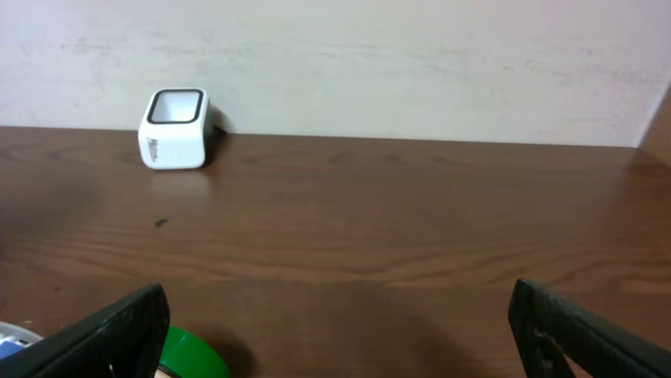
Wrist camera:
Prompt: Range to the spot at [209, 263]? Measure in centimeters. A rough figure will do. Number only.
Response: 34

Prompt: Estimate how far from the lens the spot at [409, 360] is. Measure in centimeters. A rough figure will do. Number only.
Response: 26

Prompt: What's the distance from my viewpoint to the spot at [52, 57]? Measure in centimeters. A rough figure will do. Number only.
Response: 55

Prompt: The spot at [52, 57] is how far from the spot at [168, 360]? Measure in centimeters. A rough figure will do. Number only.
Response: 60

